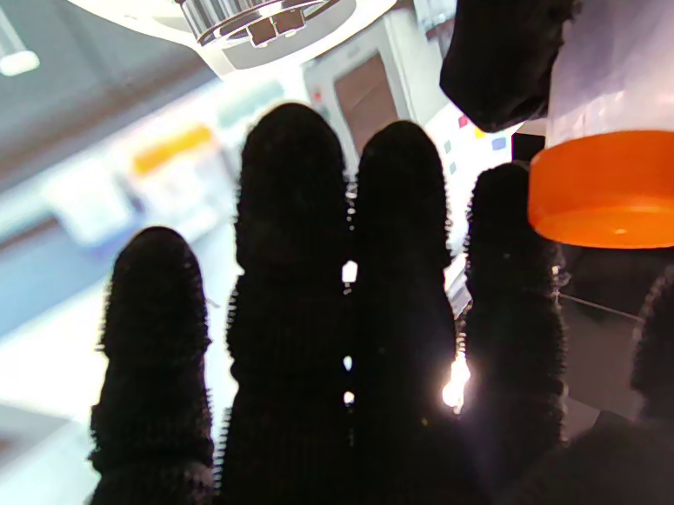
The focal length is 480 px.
the spot at pixel (449, 123) range from camera (cm) = 122.4
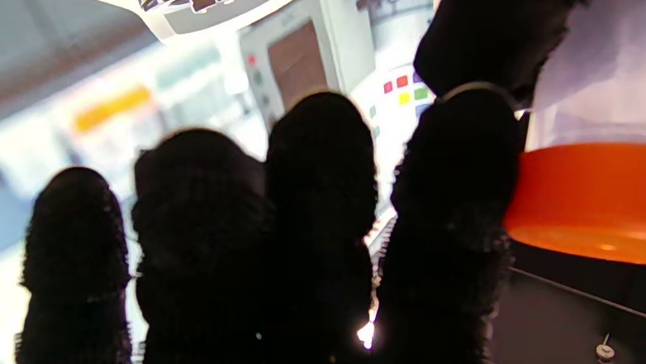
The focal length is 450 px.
the spot at pixel (306, 78) range from camera (cm) = 96.6
